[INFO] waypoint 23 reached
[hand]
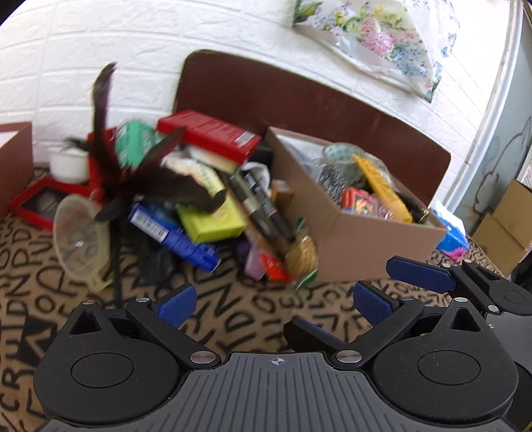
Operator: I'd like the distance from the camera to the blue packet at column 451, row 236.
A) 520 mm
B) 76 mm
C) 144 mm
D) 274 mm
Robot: A
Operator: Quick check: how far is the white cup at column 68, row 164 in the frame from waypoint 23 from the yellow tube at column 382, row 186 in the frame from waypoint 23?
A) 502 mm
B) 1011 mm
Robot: A
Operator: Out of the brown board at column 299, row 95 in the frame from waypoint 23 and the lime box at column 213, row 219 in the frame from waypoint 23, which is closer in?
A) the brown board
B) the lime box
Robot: B
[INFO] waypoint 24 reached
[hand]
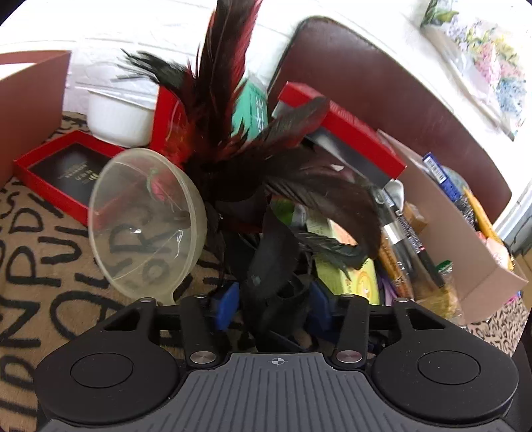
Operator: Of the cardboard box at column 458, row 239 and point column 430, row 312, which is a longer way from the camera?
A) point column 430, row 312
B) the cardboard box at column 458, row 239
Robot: B
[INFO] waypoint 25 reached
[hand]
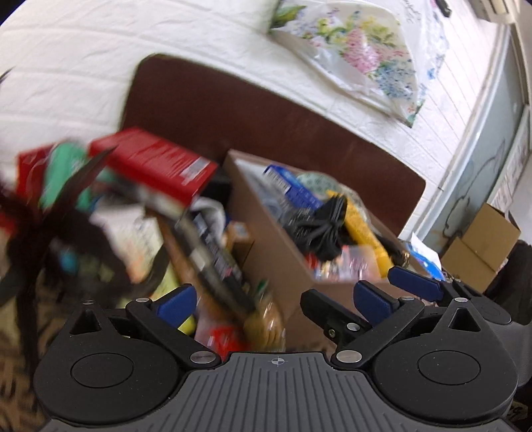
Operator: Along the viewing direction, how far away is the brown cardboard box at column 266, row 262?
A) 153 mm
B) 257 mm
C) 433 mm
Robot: B
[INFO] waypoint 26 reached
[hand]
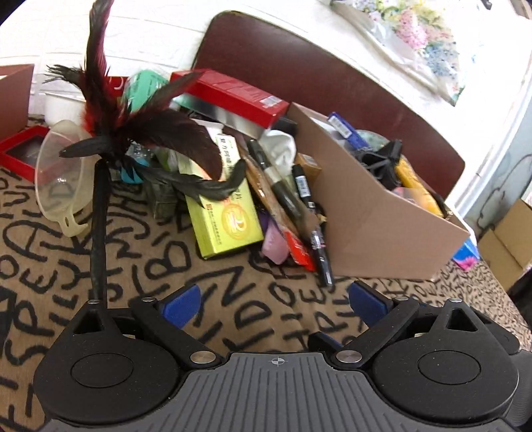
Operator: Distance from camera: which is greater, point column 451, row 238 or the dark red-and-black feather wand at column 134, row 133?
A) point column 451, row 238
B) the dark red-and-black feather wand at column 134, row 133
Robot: A
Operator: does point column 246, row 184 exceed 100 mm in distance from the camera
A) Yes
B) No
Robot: A
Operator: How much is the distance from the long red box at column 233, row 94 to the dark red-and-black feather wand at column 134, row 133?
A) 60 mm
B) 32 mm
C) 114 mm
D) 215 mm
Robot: C
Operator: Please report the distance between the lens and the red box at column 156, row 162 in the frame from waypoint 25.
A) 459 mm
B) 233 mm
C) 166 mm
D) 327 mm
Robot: B
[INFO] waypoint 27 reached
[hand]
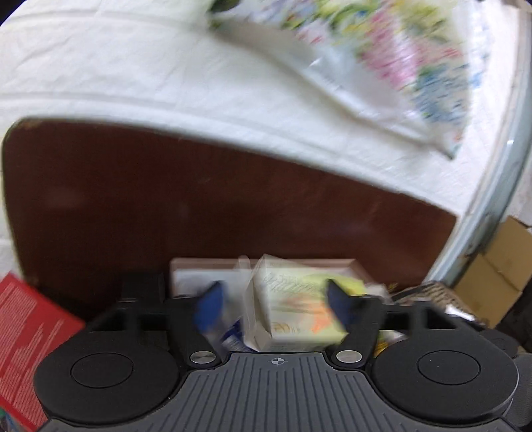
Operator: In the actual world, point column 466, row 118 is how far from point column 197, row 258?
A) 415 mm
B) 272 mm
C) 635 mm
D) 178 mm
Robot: A
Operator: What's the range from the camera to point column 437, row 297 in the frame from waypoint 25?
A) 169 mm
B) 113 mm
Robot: A
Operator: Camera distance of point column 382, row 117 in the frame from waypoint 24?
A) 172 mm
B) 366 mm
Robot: B
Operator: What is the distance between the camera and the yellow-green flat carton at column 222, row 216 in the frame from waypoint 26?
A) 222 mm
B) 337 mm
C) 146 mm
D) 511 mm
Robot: A
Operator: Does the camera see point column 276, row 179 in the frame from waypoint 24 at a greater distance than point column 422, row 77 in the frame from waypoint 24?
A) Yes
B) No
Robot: B
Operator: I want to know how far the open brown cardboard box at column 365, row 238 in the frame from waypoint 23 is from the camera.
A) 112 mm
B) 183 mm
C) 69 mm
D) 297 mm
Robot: D
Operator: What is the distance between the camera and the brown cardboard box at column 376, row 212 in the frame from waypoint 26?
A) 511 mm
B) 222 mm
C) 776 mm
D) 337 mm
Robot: B
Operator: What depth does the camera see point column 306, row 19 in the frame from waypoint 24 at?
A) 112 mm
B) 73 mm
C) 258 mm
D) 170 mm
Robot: C
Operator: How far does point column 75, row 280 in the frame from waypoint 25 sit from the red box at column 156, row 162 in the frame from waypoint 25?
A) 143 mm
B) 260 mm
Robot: A
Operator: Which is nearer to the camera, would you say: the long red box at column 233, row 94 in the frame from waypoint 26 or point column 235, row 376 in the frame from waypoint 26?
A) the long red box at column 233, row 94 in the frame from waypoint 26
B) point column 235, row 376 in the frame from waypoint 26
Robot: B
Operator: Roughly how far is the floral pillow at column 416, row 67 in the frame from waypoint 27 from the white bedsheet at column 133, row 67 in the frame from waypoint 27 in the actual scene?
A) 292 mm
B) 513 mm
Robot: A
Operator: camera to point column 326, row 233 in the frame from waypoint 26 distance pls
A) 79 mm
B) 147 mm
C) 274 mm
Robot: C
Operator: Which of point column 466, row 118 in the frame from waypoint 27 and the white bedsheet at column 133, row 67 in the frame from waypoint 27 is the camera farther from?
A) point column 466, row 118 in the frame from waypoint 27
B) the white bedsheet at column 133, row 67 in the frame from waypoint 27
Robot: A
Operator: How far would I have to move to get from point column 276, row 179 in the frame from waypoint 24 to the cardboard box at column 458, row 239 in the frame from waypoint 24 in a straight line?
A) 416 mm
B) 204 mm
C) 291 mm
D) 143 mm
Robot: B
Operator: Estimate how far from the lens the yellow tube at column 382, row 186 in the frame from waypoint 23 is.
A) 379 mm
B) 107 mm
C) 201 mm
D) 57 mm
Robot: A
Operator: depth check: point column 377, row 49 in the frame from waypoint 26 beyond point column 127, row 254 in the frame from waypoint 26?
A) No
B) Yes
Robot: B
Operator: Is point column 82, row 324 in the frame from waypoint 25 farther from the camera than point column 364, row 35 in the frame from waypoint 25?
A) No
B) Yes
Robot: A
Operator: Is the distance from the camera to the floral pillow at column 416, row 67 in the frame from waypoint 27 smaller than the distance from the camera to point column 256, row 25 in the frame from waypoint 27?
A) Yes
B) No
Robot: B
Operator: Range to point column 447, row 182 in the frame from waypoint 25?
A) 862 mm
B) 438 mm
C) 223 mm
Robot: A
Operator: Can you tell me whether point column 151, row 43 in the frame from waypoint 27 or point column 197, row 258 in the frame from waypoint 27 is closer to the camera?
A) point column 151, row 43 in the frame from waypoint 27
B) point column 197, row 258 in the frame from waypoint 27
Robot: A
